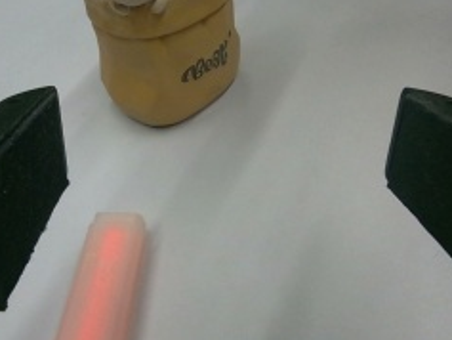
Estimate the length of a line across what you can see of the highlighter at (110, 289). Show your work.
True size ≈ 2.7 cm
Opposite edges: (73, 282), (138, 295)
Size in the image = sqrt((138 - 73)^2 + (295 - 282)^2) = 66 px
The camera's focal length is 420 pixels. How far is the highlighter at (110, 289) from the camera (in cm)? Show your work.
Distance = focal length * true size / size in the image = 420 * 2.7 / 66 = 17.2 cm
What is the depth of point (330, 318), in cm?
16.1
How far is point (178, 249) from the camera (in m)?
0.190
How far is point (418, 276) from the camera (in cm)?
16.6
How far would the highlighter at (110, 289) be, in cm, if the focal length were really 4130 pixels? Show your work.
Distance = focal length * true size / size in the image = 4130 * 2.7 / 66 = 169.0 cm
